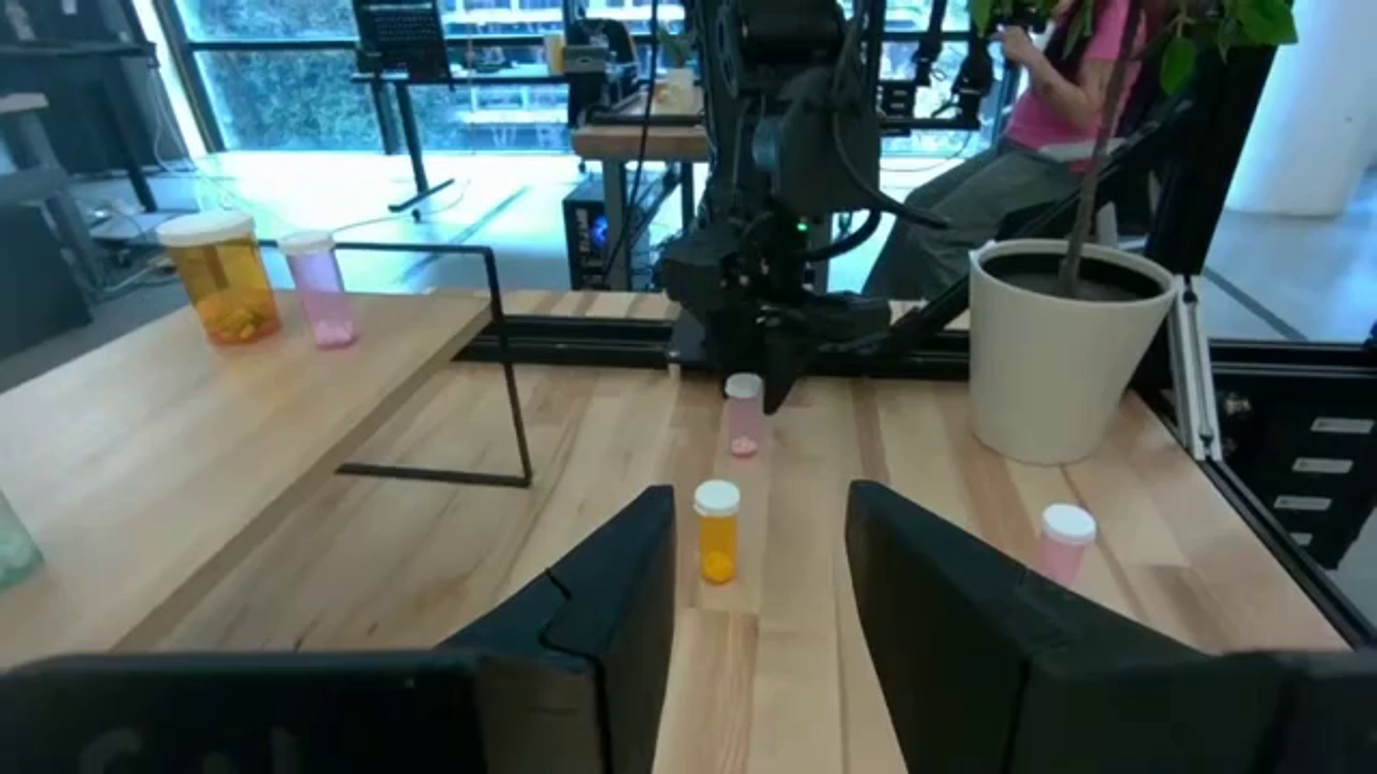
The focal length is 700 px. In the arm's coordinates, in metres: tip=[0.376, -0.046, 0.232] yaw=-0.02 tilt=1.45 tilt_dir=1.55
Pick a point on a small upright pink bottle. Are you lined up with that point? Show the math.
Small upright pink bottle: at (745, 413)
Where the gripper would land, going straight down: below the image
Error right in the image ≈ 0.027 m
Error up in the image ≈ 0.377 m
Image right, in the arm's axes = (cos(yaw), sin(yaw)) = (cos(-0.02), sin(-0.02)) = (1.000, -0.020)
Image up, in the arm's axes = (-sin(yaw), cos(yaw)) = (0.020, 1.000)
Move = error right × image right + error up × image up = 0.027 × (1.000, -0.020) + 0.377 × (0.020, 1.000) = (0.035, 0.376) m
New position = tip + move = (0.376, -0.046) + (0.035, 0.376) = (0.411, 0.330) m
Length of the move = √(0.035² + 0.376²) = 0.378 m
Lined up (within 0.02 m)? 0.378 ≥ 0.02, so no
